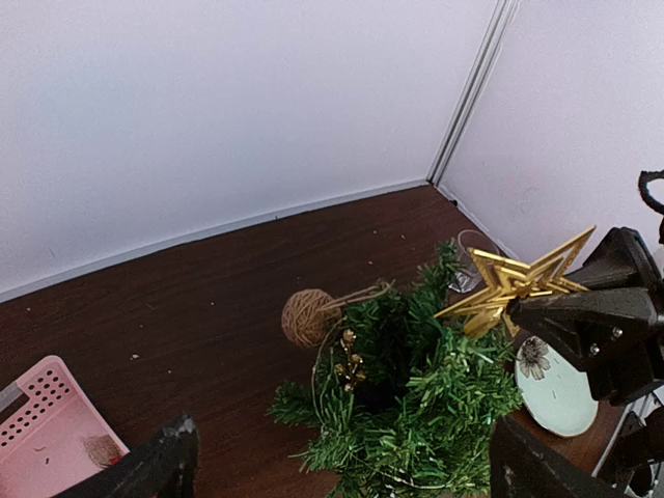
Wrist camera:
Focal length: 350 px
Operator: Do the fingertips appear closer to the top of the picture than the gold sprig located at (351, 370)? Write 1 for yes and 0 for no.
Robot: 0.
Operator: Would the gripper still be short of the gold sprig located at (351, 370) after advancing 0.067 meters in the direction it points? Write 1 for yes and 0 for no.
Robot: 1
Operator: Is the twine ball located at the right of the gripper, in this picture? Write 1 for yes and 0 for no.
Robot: 0
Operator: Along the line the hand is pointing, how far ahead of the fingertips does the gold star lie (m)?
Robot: Looks like 0.074 meters.
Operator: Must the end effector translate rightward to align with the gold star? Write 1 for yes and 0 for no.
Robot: 1
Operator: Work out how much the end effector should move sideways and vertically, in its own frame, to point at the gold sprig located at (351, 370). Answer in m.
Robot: Move 0.005 meters to the right and 0.085 meters down.
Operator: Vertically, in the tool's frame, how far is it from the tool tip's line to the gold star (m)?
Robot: Around 0.014 meters up, I think.
